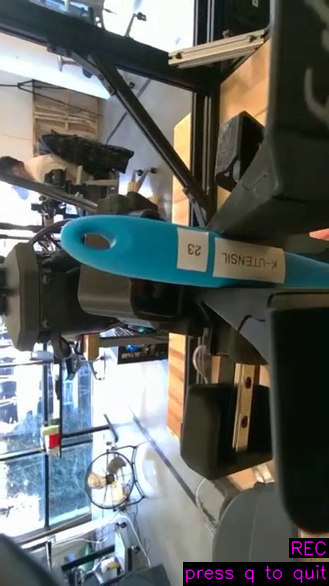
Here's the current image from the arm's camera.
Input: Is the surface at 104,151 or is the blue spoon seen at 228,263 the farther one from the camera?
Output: The surface at 104,151.
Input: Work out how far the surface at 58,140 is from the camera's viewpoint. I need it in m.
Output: 2.5 m.
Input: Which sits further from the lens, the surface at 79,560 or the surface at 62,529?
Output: The surface at 62,529.
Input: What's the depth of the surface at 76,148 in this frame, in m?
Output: 2.5 m.
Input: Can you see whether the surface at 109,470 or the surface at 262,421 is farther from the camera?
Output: The surface at 109,470.
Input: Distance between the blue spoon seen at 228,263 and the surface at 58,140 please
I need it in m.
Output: 2.8 m.
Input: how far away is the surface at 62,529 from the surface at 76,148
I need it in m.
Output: 5.0 m.
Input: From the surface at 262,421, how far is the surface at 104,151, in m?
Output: 2.8 m.
